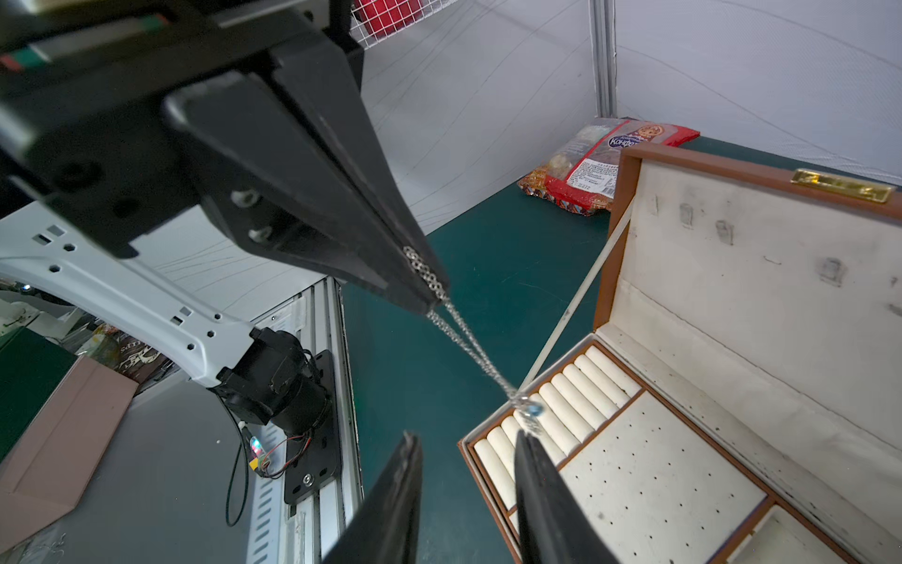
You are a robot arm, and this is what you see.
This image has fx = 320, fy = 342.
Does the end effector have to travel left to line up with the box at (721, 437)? no
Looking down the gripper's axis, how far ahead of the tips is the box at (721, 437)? around 10.0 centimetres
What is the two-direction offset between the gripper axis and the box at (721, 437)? right 19.4 centimetres, then down 12.1 centimetres
